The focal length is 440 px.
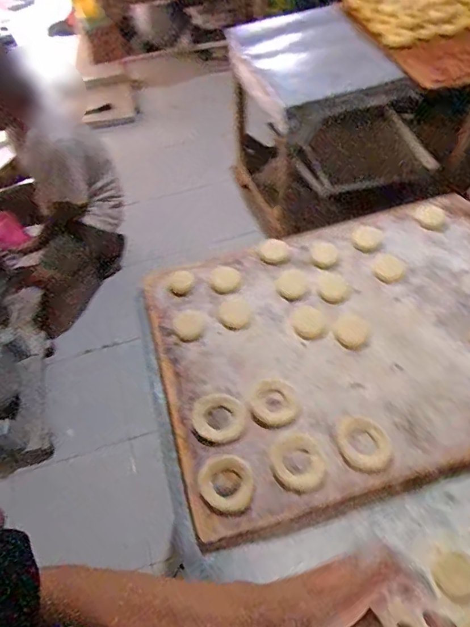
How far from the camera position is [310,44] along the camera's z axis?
173.3cm

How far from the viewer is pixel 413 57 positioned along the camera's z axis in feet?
5.18

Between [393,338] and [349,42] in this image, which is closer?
[393,338]

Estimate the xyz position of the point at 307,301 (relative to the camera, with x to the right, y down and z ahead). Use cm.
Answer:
(11.5, -1.8, 70.3)

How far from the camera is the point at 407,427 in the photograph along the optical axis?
1.907 ft

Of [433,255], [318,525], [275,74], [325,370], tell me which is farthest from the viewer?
[275,74]

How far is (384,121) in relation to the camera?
5.732 ft

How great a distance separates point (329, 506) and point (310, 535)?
4.1 centimetres

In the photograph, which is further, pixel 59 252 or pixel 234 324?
pixel 59 252

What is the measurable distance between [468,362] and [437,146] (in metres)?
1.44

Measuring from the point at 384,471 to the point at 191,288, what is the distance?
1.314 ft

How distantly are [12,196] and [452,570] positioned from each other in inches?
79.38

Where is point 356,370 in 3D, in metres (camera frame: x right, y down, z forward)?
(0.174, 0.082, 0.634)

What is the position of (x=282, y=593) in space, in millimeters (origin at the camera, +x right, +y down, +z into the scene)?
(39, 232, 366)

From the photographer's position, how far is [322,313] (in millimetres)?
689

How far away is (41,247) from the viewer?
177.6 cm

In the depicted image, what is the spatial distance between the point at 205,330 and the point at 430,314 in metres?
0.34

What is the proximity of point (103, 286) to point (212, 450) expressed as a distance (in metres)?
1.58

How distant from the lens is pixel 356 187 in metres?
1.93

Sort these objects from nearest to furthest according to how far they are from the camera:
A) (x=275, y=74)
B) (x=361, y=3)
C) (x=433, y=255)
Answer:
1. (x=433, y=255)
2. (x=361, y=3)
3. (x=275, y=74)

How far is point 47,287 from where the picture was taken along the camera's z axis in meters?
1.79

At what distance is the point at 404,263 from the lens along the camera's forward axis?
740mm
